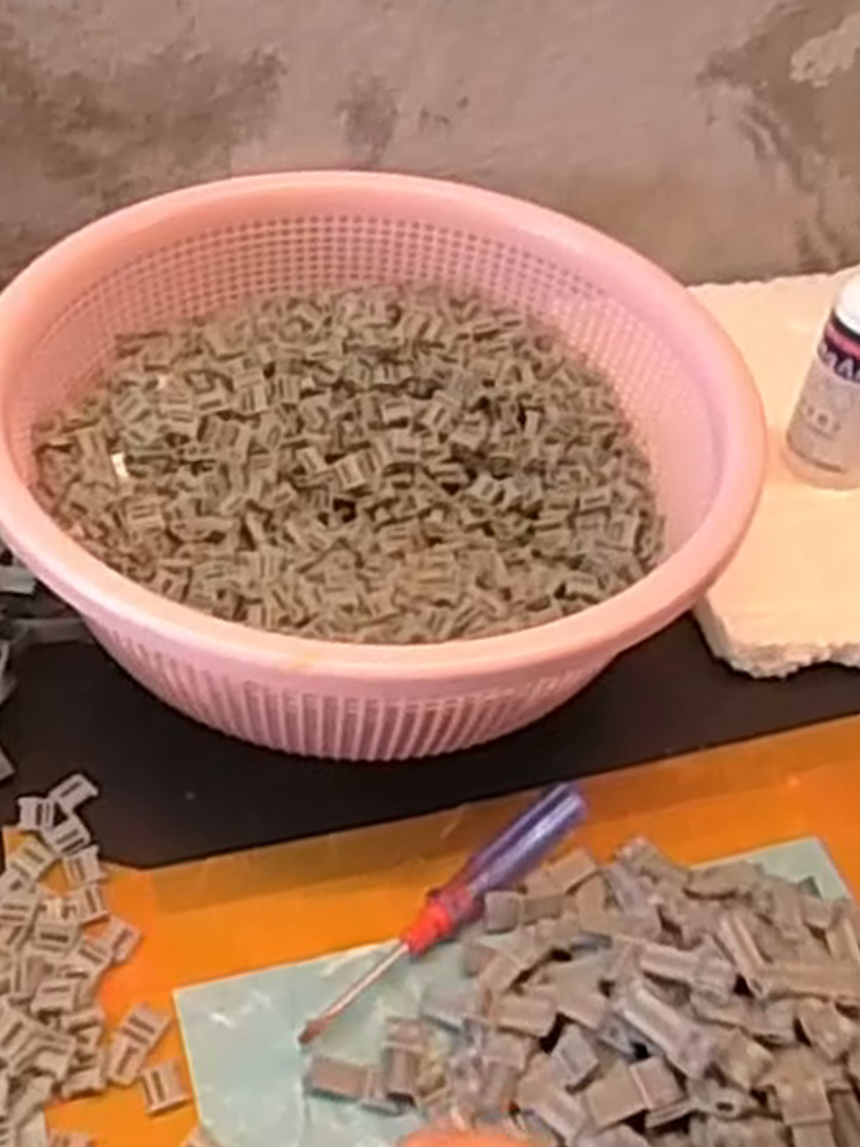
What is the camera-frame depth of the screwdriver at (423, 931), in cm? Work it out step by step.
Edge pixels: (299, 1042), (582, 792)
Physical size across the line of sight: about 11.9 cm
Size in pixels = sqrt((582 - 299)^2 + (1042 - 792)^2) = 378 px
Focal length: about 1310 px
Distance from the camera = focal length * physical size / size in pixels = 1310 * 11.9 / 378 = 41.2 cm
